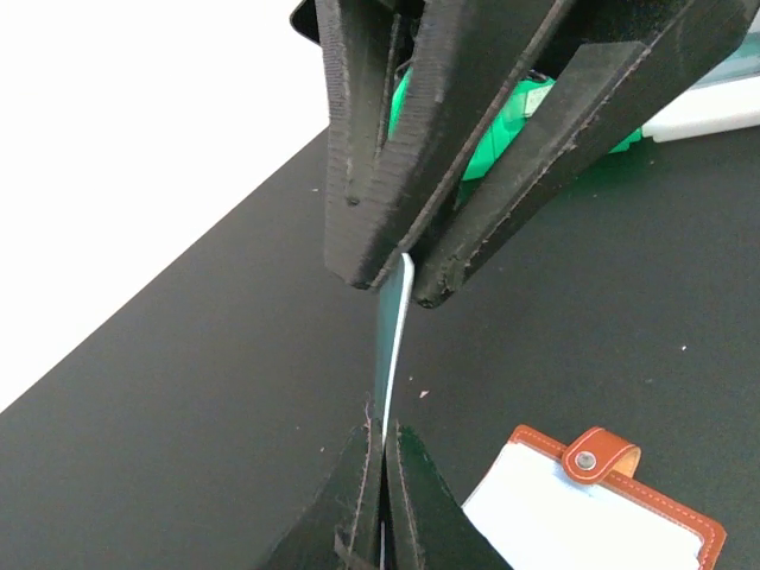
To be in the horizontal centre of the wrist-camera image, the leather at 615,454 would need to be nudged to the left.
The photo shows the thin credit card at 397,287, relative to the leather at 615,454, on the left.
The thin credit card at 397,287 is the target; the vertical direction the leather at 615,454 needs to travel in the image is up.
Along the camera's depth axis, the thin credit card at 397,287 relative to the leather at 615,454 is closer.
